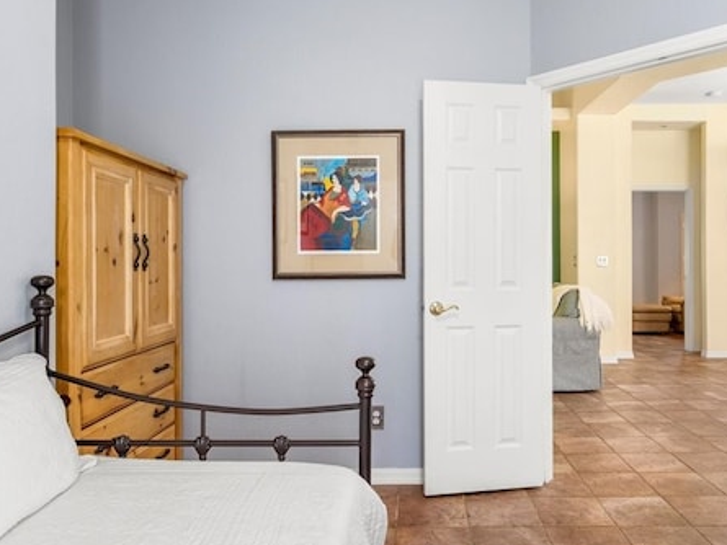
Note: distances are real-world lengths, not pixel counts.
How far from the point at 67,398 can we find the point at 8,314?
0.35m

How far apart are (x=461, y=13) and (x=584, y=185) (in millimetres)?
4353

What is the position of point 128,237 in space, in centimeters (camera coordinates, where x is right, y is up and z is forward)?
(-99, 15, 272)

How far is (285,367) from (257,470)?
1.73 metres

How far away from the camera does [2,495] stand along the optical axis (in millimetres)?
1448

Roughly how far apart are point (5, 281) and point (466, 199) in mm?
2071

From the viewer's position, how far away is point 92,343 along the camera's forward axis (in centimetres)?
239

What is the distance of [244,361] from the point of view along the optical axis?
351cm

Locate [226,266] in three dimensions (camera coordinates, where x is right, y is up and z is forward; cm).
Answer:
(-75, 3, 351)

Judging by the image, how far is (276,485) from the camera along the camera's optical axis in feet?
5.37

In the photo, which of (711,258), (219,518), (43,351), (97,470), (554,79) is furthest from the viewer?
(711,258)

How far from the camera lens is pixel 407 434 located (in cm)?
347

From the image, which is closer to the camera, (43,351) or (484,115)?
(43,351)

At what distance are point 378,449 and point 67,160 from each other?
7.05 ft

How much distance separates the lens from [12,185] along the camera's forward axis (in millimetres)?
2122

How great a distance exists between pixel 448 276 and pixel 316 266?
75 cm

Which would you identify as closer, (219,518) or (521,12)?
(219,518)

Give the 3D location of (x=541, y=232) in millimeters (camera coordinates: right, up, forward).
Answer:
(971, 218, 3275)

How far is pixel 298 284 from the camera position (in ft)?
11.4

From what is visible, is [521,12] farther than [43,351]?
Yes

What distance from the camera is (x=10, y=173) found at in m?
2.12

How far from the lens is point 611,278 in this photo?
23.6 feet

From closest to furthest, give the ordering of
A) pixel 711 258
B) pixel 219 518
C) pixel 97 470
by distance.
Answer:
pixel 219 518 → pixel 97 470 → pixel 711 258
